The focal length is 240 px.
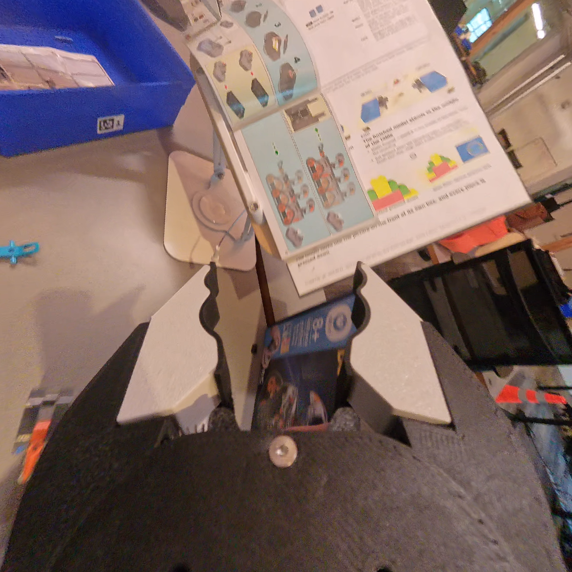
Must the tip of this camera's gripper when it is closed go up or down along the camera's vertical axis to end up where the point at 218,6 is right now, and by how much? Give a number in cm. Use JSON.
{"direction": "up", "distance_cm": 33.2}

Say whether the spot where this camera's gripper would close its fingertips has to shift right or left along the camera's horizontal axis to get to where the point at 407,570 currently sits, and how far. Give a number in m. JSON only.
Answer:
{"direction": "right", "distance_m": 0.018}

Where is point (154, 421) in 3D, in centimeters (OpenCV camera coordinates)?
(-3.2, 3.3, 5.8)

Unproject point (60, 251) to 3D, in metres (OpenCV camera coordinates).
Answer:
(-0.289, -0.044, 0.308)

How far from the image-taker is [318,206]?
290mm

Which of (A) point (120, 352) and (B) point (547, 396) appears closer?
(A) point (120, 352)

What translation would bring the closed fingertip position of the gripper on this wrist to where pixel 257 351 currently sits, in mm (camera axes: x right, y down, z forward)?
(-51, 132, 276)

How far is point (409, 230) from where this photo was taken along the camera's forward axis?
283 millimetres

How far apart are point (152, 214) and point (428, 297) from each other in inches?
49.89

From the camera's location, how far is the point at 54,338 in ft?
0.919

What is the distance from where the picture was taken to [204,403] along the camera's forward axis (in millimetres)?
68

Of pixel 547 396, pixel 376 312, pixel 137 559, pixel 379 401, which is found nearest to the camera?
pixel 137 559

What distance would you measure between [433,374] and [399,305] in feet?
0.107

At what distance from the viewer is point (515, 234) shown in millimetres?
1316

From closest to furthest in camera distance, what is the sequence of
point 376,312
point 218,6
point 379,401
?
point 379,401 → point 376,312 → point 218,6

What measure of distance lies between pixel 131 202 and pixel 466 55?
19.454 feet

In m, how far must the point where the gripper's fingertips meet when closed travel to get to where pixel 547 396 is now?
3.112

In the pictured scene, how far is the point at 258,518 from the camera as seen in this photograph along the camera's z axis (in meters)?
0.041

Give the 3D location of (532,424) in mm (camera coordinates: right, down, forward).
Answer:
(3530, 1988, 3440)

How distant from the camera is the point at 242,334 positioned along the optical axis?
1.381ft

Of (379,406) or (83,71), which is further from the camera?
(83,71)

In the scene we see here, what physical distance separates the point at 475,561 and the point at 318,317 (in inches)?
11.43

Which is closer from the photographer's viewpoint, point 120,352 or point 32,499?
point 32,499

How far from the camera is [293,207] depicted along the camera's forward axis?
29.1cm

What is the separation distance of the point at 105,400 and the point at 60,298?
1.071ft

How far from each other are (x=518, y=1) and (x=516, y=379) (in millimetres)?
6377

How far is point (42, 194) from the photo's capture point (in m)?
0.315
